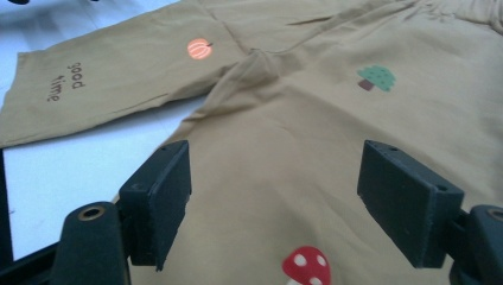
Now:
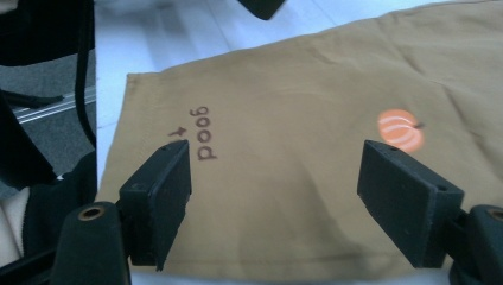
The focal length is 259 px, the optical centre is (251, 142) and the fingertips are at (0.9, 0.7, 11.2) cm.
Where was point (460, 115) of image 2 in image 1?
[231, 34]
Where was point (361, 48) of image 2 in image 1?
[183, 13]
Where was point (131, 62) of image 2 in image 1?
[18, 49]
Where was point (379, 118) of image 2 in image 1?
[187, 45]
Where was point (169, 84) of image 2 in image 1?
[51, 55]
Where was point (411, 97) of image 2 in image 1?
[204, 30]
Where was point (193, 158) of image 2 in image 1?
[69, 88]
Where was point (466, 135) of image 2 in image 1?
[233, 43]
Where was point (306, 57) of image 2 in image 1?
[148, 25]
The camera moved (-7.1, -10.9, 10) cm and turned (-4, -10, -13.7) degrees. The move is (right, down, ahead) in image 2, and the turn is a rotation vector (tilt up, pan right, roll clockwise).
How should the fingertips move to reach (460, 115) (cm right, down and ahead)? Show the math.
Same point in image 1: (231, 34)
Lens distortion: small
Corrected for the turn = (231, 34) rotated by (4, 10, 13.7) degrees = (306, 15)
Disparity in x = 306 − 460 = -154 px
Pixels from centre = 306 − 251 = 55 px
Depth = (focal length × move right − pixels from centre × move ahead) / disparity = (259 × (-7.1) − 55 × 10) / (-154) = (-1838.9 − 550) / (-154) = -2388.9 / (-154) = 15.5 cm
Right of the camera ≈ 12.7 cm
Down from the camera ≈ -1.6 cm
Offset = (right, down, depth) − fingertips = (12.7, -1.6, 15.5) − (0.9, 0.7, 11.2) = (11.8, -2.3, 4.3) cm
Between the fingers? no
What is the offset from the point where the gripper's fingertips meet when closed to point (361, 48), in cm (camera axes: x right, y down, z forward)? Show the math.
Same point in image 1: (183, 13)
Lens distortion: small
Corrected for the turn = (183, 13) rotated by (4, 10, 13.7) degrees = (262, -15)
Disparity in x = 262 − 361 = -99 px
Pixels from centre = 262 − 251 = 11 px
Depth = (focal length × move right − pixels from centre × move ahead) / disparity = (259 × (-7.1) − 11 × 10) / (-99) = (-1838.9 − 110) / (-99) = -1948.9 / (-99) = 19.7 cm
Right of the camera = (x − centre x) × depth / focal length = (361 − 251) × 19.7 / 259 = 8.4 cm
Down from the camera = (y − centre y) × depth / focal length = (48 − 142) × 19.7 / 259 = -7.1 cm
Offset = (right, down, depth) − fingertips = (8.4, -7.1, 19.7) − (0.9, 0.7, 11.2) = (7.5, -7.8, 8.5) cm
Between the fingers? no
